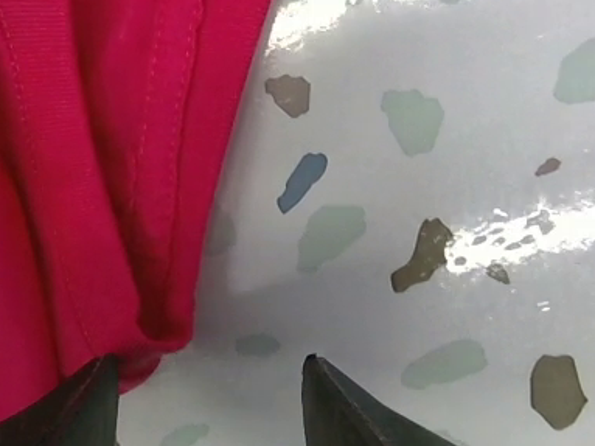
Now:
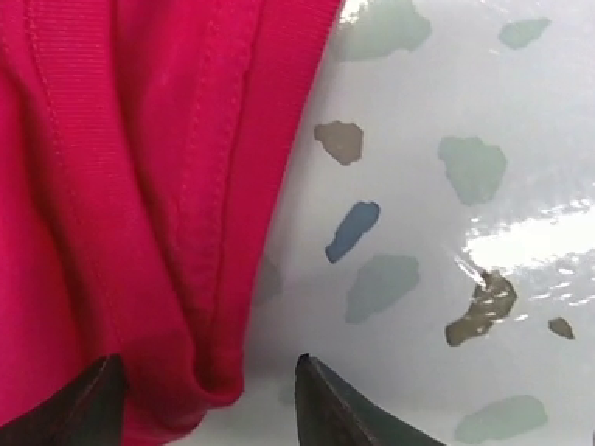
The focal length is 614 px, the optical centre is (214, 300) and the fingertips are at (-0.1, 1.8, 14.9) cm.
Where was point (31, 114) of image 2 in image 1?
out of view
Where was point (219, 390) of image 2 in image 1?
[172, 337]
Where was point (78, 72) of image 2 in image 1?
[39, 26]
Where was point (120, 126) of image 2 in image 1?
[79, 80]
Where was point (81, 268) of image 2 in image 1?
[41, 221]
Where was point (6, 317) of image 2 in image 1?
out of view
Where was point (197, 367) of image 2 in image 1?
[155, 315]
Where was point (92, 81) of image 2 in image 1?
[52, 34]
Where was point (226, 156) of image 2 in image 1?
[180, 109]
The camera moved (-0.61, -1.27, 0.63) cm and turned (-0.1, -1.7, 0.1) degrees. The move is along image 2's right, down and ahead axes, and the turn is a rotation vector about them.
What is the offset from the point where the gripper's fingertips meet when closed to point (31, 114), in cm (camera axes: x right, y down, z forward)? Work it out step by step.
Same point in image 1: out of view, so can't triangulate
Estimated depth: about 13.6 cm
Right of the camera = (x - centre x) * depth / focal length = (31 - 214) * 13.6 / 614 = -4.1 cm
Down from the camera = (y - centre y) * depth / focal length = (114 - 300) * 13.6 / 614 = -4.1 cm
Offset = (right, down, depth) - fingertips = (-4.1, -4.1, 13.6) - (-0.1, 1.8, 14.9) = (-4.0, -5.9, -1.3) cm
Between the fingers? no
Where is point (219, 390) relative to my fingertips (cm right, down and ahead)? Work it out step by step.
Same point in image 1: (172, 337)
Lens distortion: small
Without the rotation = (172, 337) rotated by (0.1, 1.7, -0.1) degrees = (190, 336)
Shift in y = 336 - 390 = -54 px
Pixels from centre = 336 - 300 = 36 px
Depth = (focal length * move down - pixels from centre * move ahead) / shift = (614 * (-1.27) - 36 * 0.63) / (-54) = (-779.78 - 22.68) / (-54) = -802.46 / (-54) = 14.9 cm
Right of the camera = (x - centre x) * depth / focal length = (219 - 214) * 14.9 / 614 = 0.1 cm
Down from the camera = (y - centre y) * depth / focal length = (390 - 300) * 14.9 / 614 = 2.2 cm
Offset = (right, down, depth) - fingertips = (0.1, 2.2, 14.9) - (-0.1, 1.8, 14.9) = (0.2, 0.4, 0.0) cm
Between the fingers? yes
